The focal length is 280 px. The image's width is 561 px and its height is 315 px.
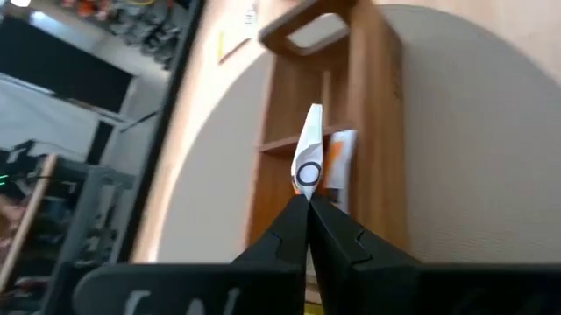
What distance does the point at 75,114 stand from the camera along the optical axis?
3919 millimetres

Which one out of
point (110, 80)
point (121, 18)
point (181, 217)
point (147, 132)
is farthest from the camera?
point (110, 80)

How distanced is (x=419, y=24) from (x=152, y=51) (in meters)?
3.452

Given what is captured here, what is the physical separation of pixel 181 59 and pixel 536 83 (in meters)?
0.489

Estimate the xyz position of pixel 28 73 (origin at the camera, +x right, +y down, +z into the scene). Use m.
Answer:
(-3.264, -1.106, 3.605)

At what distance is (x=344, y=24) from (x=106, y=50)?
5137 millimetres

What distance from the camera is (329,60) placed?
0.202 meters

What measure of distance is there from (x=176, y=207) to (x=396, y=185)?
0.277 metres

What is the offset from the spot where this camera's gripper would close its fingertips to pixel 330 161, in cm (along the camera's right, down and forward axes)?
(1.1, -1.8, 1.4)

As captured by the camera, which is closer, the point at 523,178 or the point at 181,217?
the point at 523,178

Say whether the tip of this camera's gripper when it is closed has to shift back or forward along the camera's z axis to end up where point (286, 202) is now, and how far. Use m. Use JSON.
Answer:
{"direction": "forward", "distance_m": 0.070}

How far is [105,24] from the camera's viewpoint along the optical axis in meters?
2.807

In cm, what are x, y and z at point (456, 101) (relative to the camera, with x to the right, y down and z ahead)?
(9.3, -3.2, 15.1)

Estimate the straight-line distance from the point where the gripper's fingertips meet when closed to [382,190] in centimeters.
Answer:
4.4

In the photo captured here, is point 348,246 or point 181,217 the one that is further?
point 181,217

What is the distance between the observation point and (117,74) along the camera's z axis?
14.044ft

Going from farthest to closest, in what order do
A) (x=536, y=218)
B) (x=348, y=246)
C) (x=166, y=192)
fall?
(x=166, y=192)
(x=536, y=218)
(x=348, y=246)

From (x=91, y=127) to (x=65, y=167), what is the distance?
2.215m

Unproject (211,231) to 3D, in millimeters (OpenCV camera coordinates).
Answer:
(-69, 69, 275)

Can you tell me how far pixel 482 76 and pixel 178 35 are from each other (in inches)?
120.98

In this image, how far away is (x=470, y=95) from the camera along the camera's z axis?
14.7cm

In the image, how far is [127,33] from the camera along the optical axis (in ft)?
9.384

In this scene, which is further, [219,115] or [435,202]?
[219,115]

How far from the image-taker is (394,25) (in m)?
0.197

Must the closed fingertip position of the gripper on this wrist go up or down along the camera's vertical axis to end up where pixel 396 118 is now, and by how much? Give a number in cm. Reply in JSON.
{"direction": "up", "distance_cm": 4.2}

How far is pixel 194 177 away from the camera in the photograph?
1.113 feet

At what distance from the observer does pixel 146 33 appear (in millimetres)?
2777
